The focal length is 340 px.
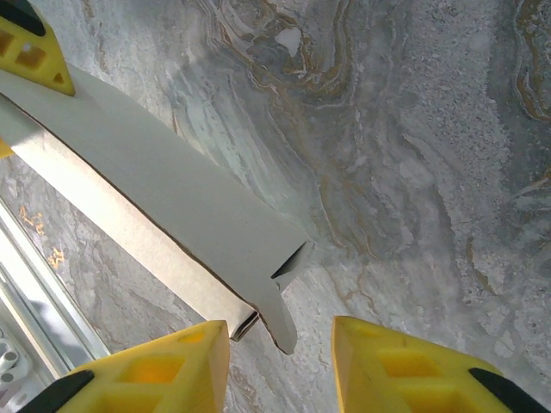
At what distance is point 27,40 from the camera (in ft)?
0.445

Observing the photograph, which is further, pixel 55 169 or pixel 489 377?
pixel 55 169

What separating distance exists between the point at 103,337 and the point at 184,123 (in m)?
0.202

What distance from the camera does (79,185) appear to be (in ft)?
0.428

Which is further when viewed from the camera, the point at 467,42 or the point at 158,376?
the point at 467,42

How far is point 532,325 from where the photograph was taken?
0.210 metres

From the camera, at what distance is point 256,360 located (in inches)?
10.21

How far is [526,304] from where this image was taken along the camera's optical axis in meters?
0.211

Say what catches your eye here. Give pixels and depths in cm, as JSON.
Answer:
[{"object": "box", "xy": [164, 189], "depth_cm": 13.4}]

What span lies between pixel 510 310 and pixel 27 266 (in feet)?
1.324

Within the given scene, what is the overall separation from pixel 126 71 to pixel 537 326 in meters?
0.360

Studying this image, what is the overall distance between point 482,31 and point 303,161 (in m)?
0.143

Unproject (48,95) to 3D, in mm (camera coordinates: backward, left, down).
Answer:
(-145, 100, -49)

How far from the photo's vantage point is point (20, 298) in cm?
32.3

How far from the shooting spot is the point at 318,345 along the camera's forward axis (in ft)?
0.808

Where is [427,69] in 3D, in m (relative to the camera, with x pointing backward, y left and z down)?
(-0.225, -0.101, -0.093)

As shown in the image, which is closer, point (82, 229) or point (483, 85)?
point (483, 85)

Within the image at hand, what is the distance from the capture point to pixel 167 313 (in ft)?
0.917
